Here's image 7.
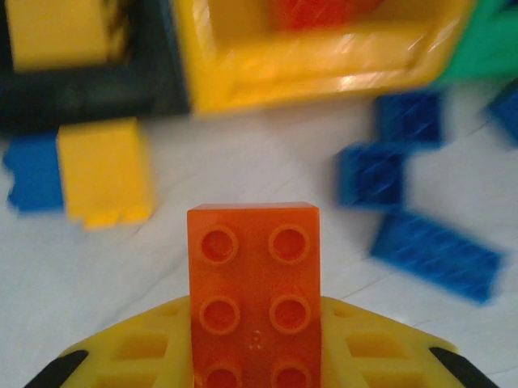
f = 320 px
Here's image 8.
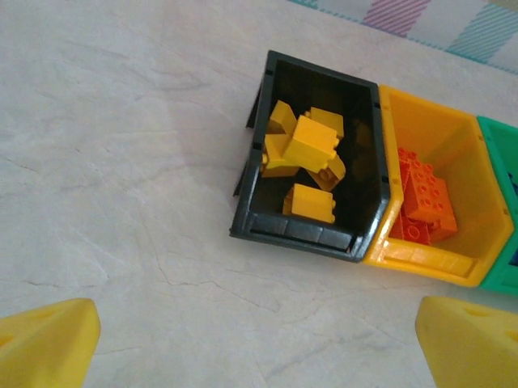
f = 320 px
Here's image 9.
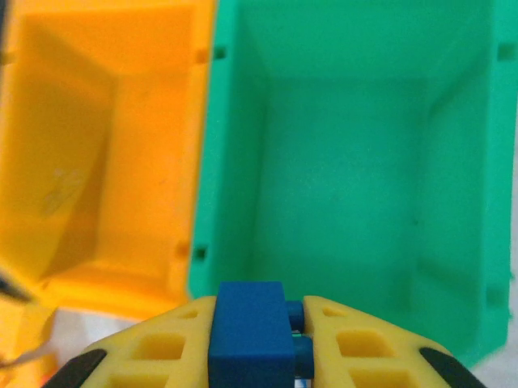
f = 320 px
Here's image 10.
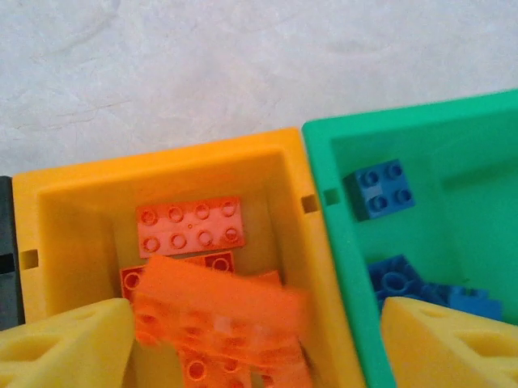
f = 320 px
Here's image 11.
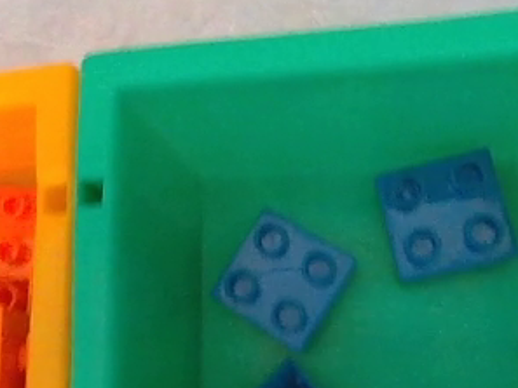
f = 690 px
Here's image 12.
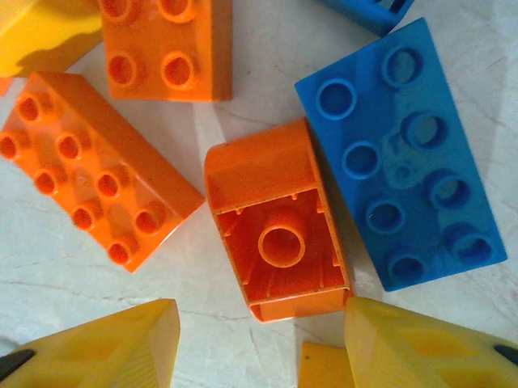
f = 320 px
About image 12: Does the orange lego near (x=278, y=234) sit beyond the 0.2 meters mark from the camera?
No
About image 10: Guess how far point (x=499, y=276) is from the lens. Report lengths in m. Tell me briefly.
0.184 meters.
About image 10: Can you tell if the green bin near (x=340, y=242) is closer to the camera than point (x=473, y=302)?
Yes
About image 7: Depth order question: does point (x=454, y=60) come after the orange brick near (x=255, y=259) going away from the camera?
Yes
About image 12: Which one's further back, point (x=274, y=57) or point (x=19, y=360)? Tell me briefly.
Point (x=274, y=57) sits farther back.
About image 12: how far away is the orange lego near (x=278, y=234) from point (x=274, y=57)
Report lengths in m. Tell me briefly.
About 0.053 meters, straight-line.
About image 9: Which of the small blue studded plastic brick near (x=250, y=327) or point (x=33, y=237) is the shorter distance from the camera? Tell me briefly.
The small blue studded plastic brick near (x=250, y=327), it seems.
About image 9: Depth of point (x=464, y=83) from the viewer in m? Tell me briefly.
Roughly 0.137 meters from the viewpoint.
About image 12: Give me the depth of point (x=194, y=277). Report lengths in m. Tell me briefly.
It's 0.126 meters away.
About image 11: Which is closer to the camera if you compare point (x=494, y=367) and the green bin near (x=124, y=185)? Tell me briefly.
It looks like the green bin near (x=124, y=185) is nearer.
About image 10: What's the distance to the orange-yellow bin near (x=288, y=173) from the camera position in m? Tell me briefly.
Roughly 0.137 meters from the viewpoint.
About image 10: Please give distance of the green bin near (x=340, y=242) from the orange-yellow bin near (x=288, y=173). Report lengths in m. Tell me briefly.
~0.036 meters
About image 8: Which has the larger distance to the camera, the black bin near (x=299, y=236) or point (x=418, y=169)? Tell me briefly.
point (x=418, y=169)
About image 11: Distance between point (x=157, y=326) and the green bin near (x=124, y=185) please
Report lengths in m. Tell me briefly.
About 0.041 meters.
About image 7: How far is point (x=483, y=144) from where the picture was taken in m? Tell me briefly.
0.190 meters, roughly.
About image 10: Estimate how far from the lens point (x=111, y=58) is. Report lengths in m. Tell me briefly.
Approximately 0.219 meters.
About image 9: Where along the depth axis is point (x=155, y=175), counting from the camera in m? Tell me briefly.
Point (x=155, y=175) sits about 0.229 meters away.
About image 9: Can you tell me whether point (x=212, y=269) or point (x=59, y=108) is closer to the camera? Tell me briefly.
Point (x=212, y=269) is closer.
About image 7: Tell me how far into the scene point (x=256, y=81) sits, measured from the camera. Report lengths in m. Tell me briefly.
Maybe 0.137 meters.
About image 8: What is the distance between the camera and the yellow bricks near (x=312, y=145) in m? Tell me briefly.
About 0.282 meters from the camera.
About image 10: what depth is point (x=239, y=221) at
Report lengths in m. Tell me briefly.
0.195 meters from the camera.
